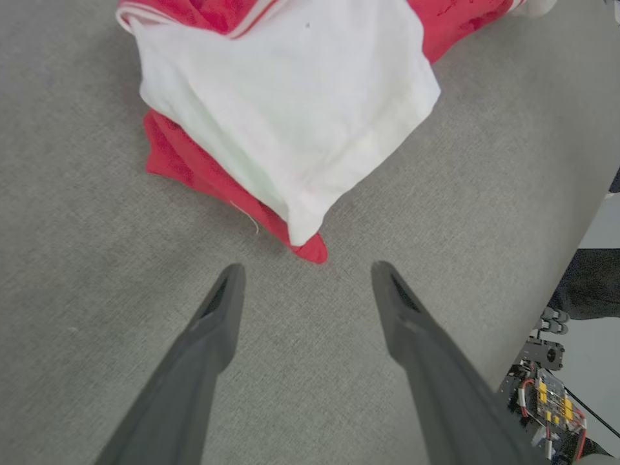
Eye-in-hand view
Q1. Give me the range from the camera to the spot at <265, 299>. I need it in m. Round it. Answer in JSON.
A1. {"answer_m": 0.21}

Q2. Check the photo: how much farther is the spot at <502, 289> than the spot at <115, 175> (m)? Round it. Answer in JSON.
A2. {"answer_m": 0.11}

Q3. Range to the spot at <312, 438> (m)? Round it. Answer in JSON.
A3. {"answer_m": 0.21}

Q4. Estimate the distance from the camera to the spot at <548, 231>. I need it in m. Round it. Answer in JSON.
A4. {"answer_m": 0.33}

